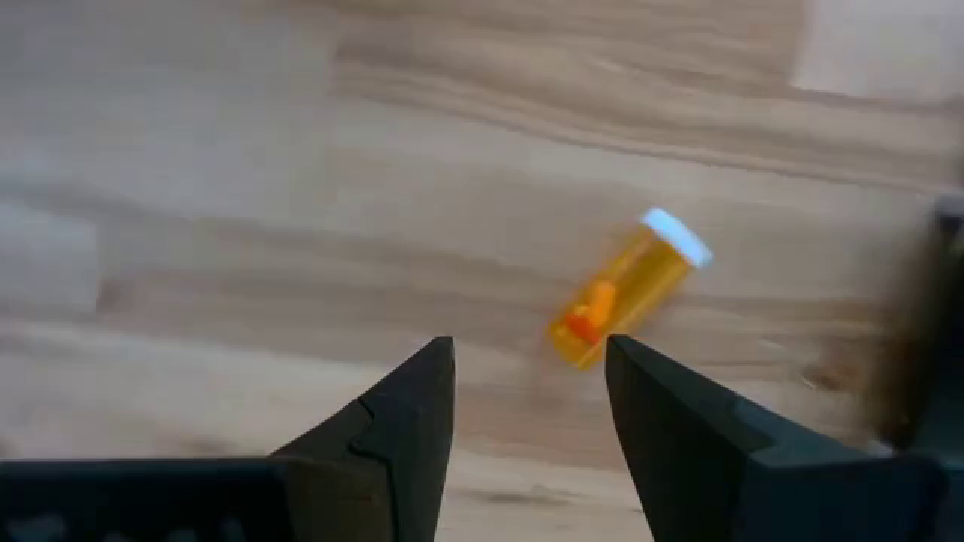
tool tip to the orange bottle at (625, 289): 9.6 cm.
